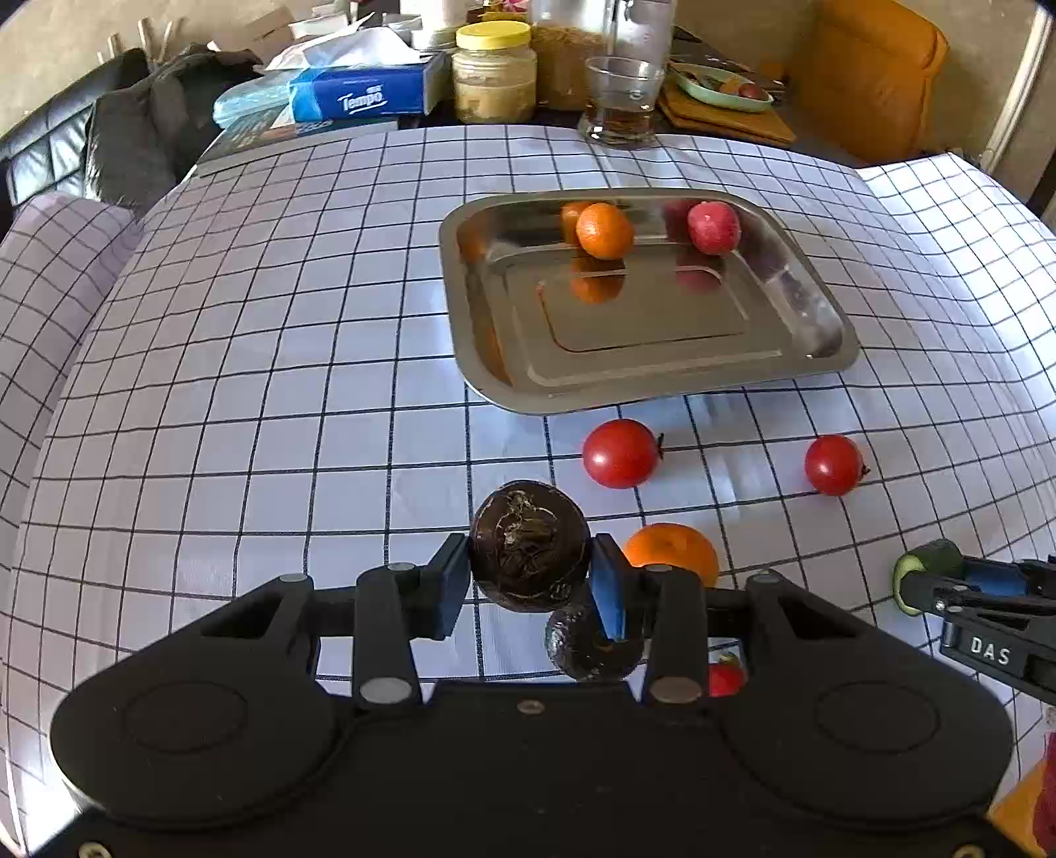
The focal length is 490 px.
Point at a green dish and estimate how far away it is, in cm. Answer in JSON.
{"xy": [687, 84], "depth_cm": 49.2}
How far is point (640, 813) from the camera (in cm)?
4.0
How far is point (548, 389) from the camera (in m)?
0.274
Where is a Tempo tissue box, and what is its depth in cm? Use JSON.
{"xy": [383, 90], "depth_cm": 40.8}
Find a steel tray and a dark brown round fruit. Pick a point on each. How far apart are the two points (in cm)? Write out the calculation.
Steel tray: at (555, 329), depth ~ 29.9 cm
Dark brown round fruit: at (529, 537), depth ~ 14.3 cm
Gap in the image plane ~ 9.5 cm
Depth gap = 29.9 - 14.3 = 15.6 cm
Straight-line distance = sqrt(gap in the image plane**2 + depth gap**2) = sqrt(9.5**2 + 15.6**2) = 18.3 cm
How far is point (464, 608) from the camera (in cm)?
21.0
